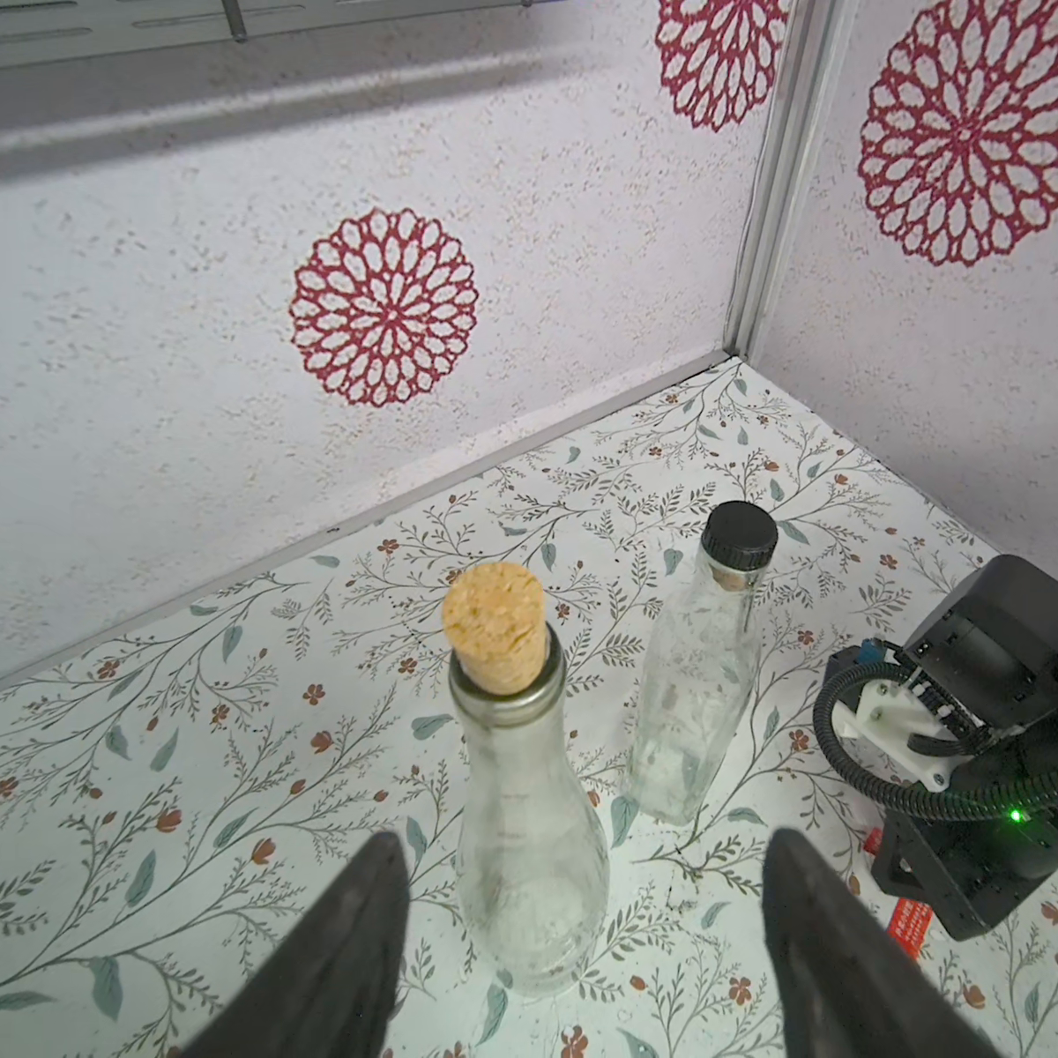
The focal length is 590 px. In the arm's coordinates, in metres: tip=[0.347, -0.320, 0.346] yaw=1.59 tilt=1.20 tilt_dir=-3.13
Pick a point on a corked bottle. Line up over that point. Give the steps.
Corked bottle: pixel (530, 825)
Going straight down, the gripper lands at: (580, 1027)
Error right in the image ~ -0.017 m
Error up in the image ~ 0.031 m
Image right, in the arm's axes = (cos(yaw), sin(yaw)) = (cos(1.59), sin(1.59)) = (-0.019, 1.000)
Image up, in the arm's axes = (-sin(yaw), cos(yaw)) = (-1.000, -0.019)
Move = error right * image right + error up * image up = -0.017 * (-0.019, 1.000) + 0.031 * (-1.000, -0.019) = (-0.031, -0.018) m
Target = tip + move = (0.347, -0.320) + (-0.031, -0.018) = (0.316, -0.338) m
Distance to move = sqrt((-0.031)**2 + (-0.018)**2) = 0.036 m
Lined up to begin with (within 0.02 m)? 0.036 >= 0.02, so no
